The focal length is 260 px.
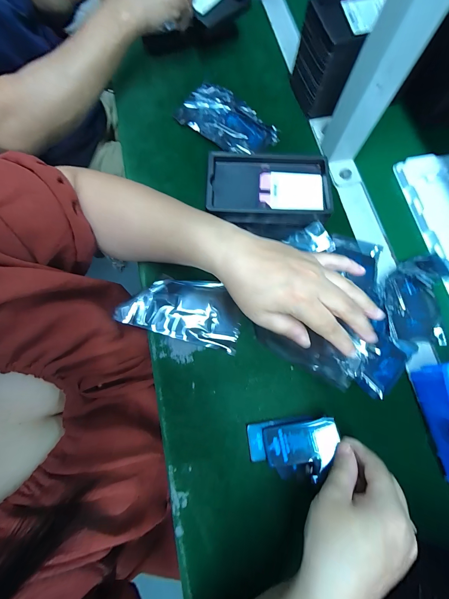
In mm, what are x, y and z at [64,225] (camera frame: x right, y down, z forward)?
(-154, -71, 250)

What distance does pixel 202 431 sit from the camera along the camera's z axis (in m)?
0.289

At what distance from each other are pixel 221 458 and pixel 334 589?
0.450 feet

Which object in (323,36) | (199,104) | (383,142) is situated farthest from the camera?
(383,142)

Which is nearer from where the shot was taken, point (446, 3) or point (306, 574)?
point (306, 574)

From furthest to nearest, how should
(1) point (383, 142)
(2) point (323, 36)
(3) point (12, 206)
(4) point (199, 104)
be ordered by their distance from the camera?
(1) point (383, 142) > (4) point (199, 104) > (2) point (323, 36) > (3) point (12, 206)

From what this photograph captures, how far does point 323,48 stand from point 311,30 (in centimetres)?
3.3

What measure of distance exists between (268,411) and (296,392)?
0.128ft

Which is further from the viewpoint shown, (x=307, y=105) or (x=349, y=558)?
(x=307, y=105)

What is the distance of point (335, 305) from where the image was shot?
21.2 cm

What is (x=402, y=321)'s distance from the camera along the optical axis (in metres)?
0.325

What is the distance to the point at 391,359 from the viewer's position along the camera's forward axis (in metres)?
0.310

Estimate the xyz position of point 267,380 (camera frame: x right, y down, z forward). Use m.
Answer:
(0.051, 0.095, 0.303)

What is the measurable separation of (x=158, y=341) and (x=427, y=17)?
41.6cm

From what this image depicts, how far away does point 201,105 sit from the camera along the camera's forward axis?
40.3 cm

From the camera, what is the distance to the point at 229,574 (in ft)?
0.799

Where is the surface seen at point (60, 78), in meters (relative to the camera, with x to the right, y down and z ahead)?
(-0.210, -0.283, 0.330)

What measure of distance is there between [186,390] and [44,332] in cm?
15.4

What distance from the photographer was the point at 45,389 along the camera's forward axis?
233 mm

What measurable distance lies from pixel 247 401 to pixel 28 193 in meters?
0.299

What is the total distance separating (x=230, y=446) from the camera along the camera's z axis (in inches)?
11.23

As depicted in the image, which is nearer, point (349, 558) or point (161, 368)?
point (349, 558)

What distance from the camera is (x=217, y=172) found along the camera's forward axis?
35.0 centimetres
